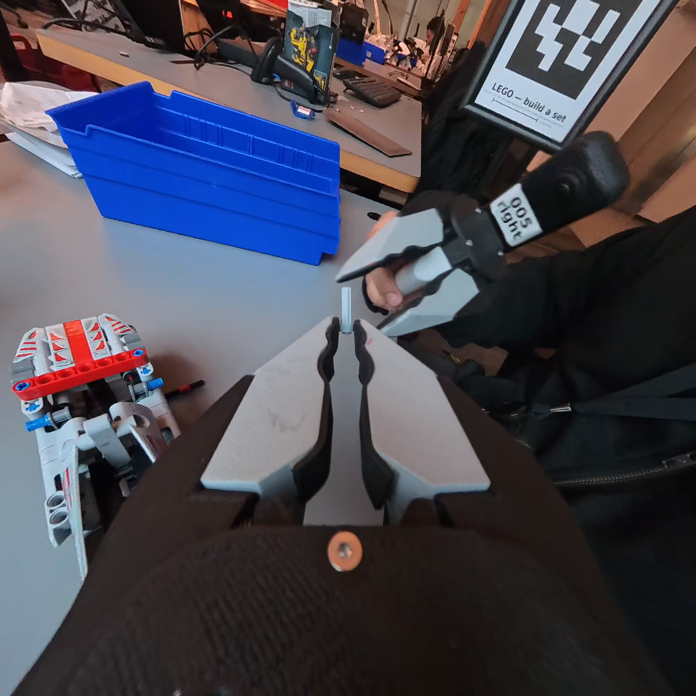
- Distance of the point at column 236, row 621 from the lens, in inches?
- Close to 1.7 inches.
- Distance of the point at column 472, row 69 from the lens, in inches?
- Close to 42.8 inches.
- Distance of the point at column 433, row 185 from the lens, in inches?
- Close to 43.2 inches.
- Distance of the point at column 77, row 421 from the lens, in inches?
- Close to 5.8 inches.
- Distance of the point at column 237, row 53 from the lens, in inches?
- Close to 32.5 inches.
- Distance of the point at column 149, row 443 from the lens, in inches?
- Close to 6.1 inches.
